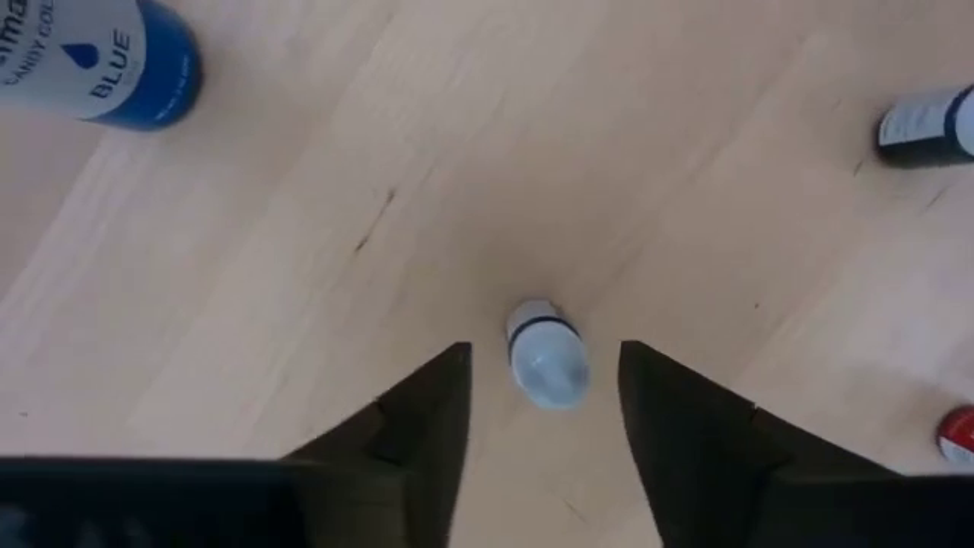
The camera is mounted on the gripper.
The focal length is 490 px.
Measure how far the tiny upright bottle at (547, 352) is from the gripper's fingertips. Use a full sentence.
Right now, the tiny upright bottle at (547, 352) is 5 mm from the gripper tips.
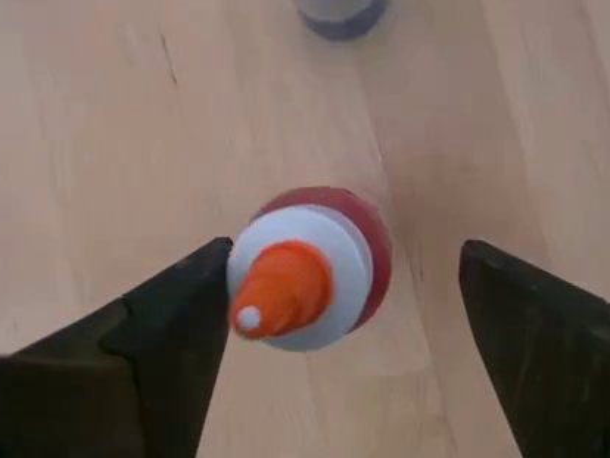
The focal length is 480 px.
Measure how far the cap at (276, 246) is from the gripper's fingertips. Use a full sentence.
Right now, the cap at (276, 246) is 28 mm from the gripper tips.
